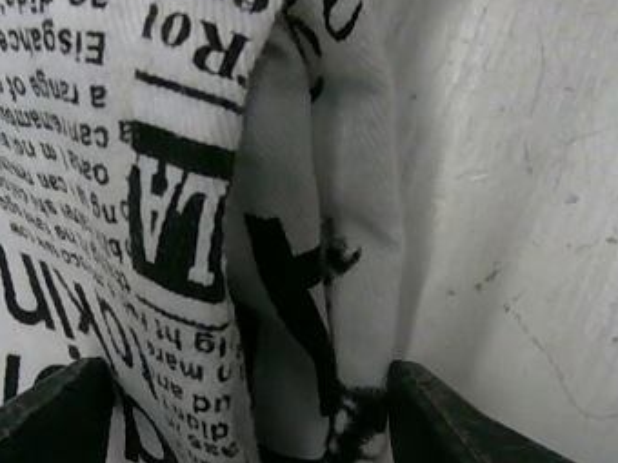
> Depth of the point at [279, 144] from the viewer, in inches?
Roughly 4.9 in
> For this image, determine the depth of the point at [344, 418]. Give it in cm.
Roughly 14.5 cm
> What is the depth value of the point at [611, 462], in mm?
Roughly 152 mm
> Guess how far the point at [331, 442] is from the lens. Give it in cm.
Roughly 14.4 cm
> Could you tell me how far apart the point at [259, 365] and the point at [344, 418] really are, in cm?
Roughly 2.1 cm
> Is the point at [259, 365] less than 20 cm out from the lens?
Yes
